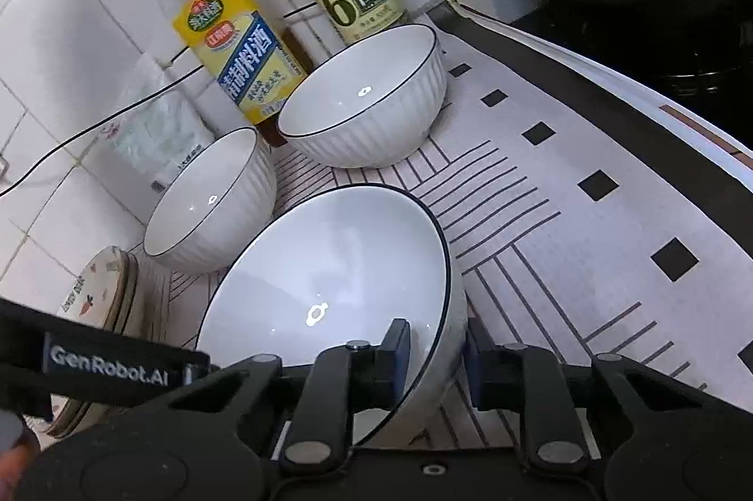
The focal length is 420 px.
range to the small white bowl located at column 332, row 111 ... 29.5 centimetres
the small white bowl located at column 332, row 111 physical width ... 9.9 centimetres
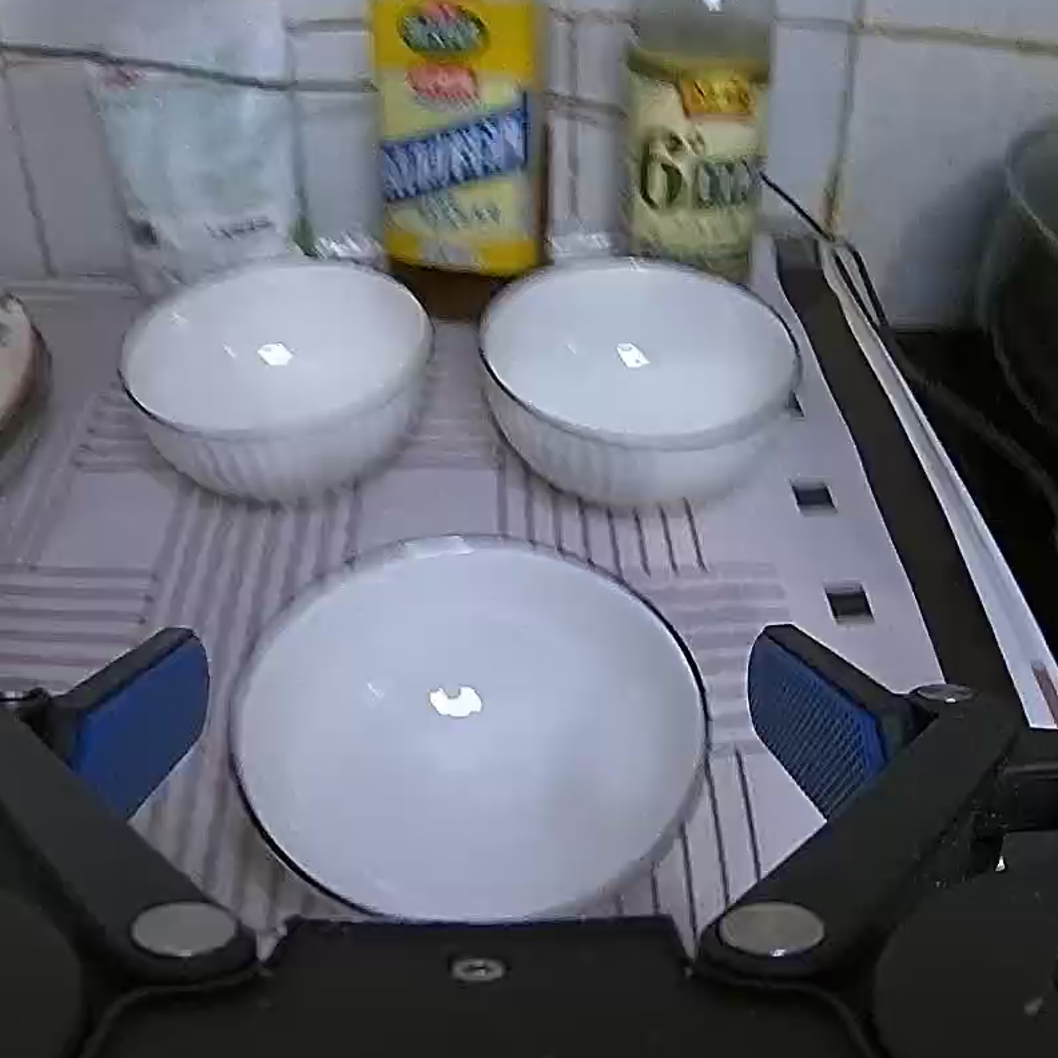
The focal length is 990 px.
range to the small white bowl located at column 271, row 381 ... 40.6 centimetres
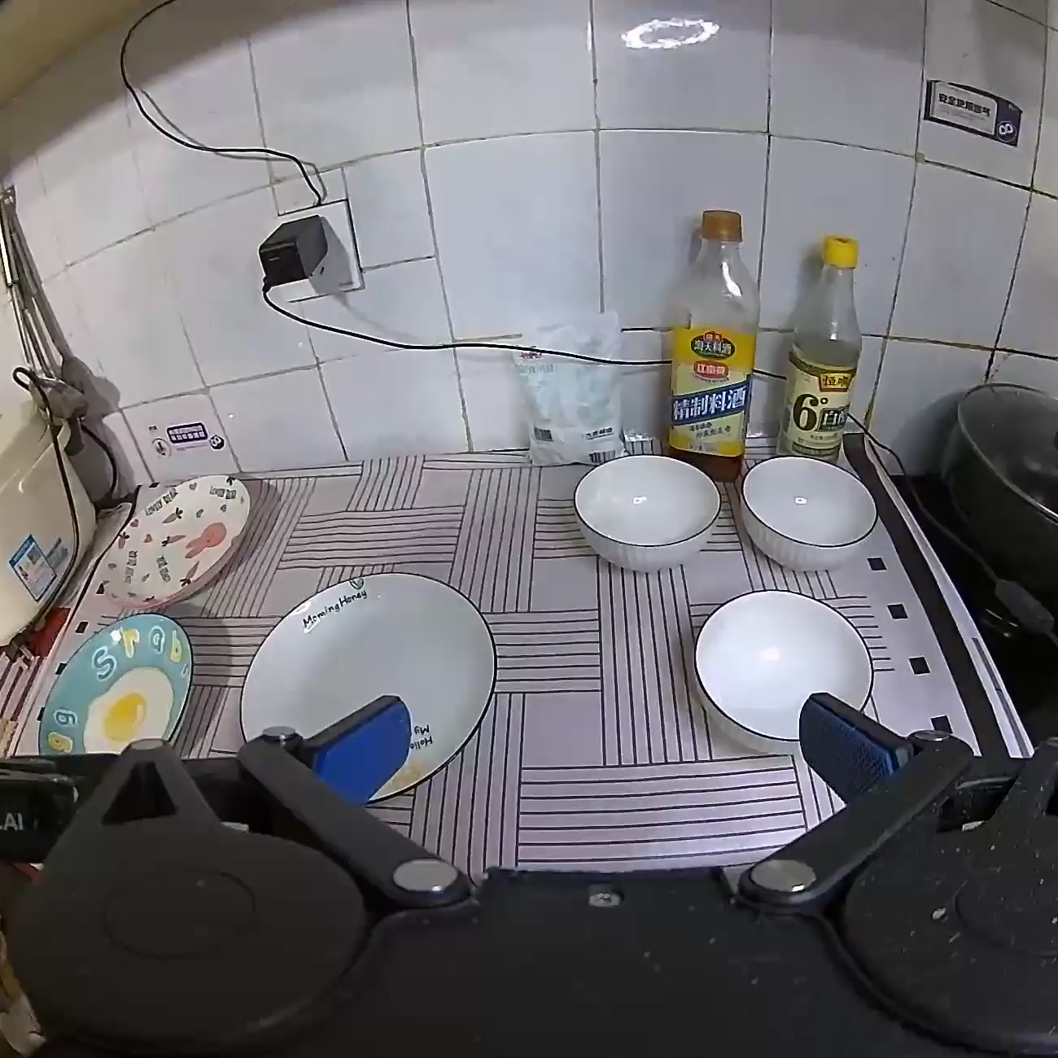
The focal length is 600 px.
range to the small white bowl located at column 644, row 512 ... 53.0 centimetres
